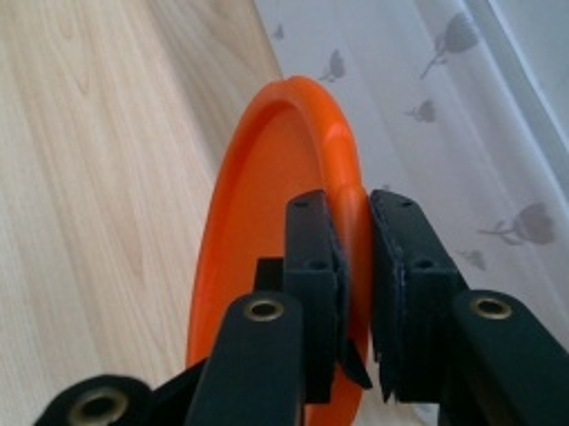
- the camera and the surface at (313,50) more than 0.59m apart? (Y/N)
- N
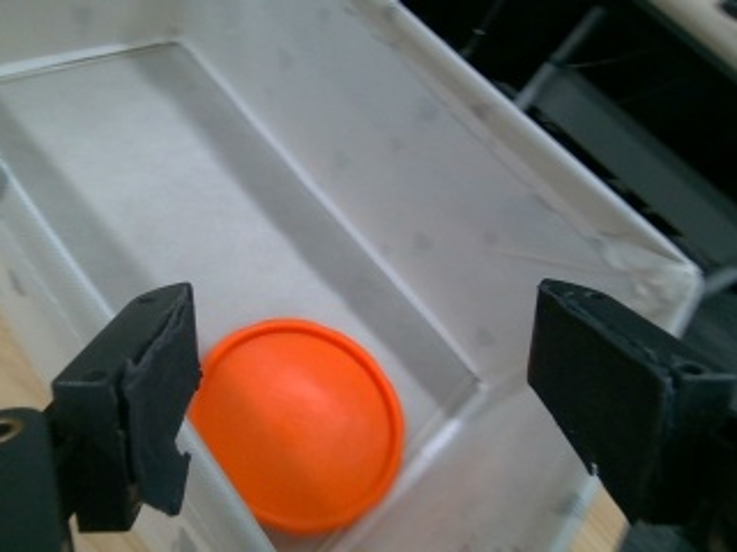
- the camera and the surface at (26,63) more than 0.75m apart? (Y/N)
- N
